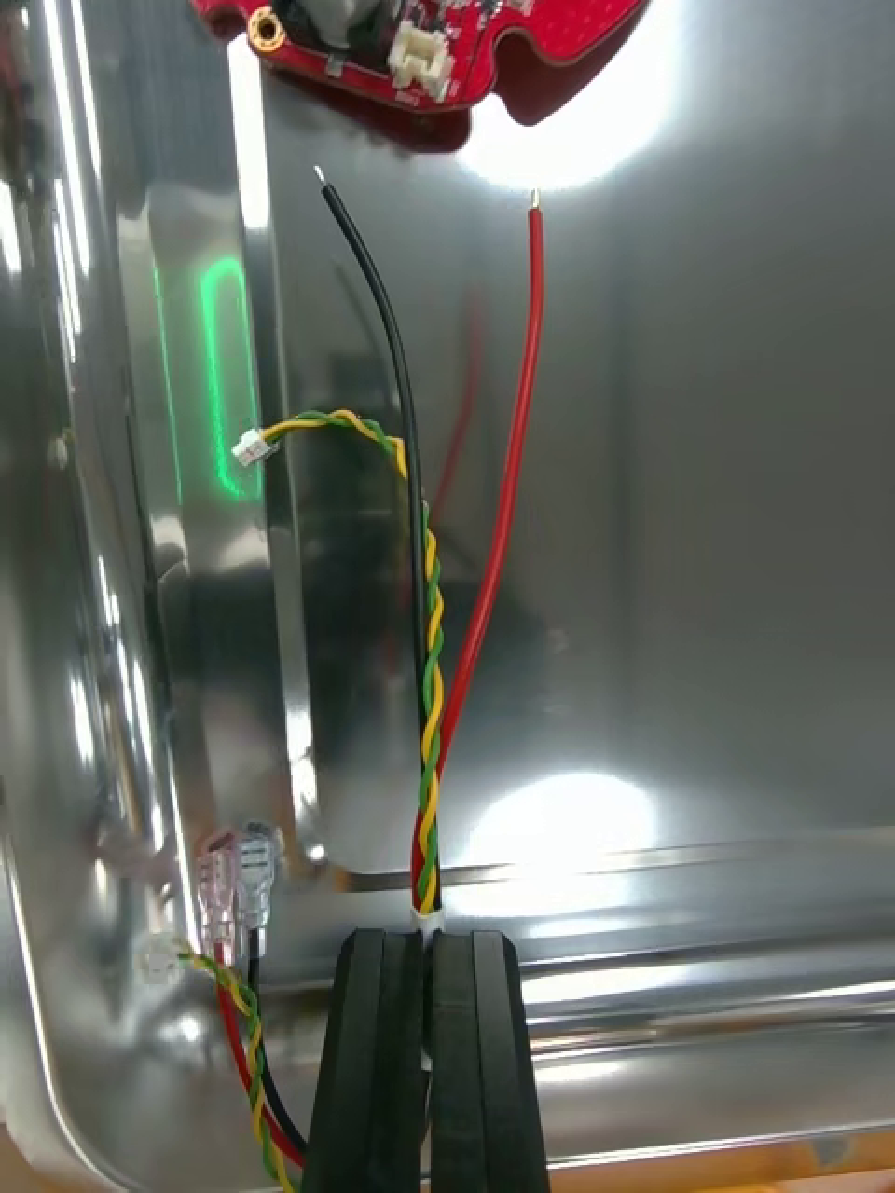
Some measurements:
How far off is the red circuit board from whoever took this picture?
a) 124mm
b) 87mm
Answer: a
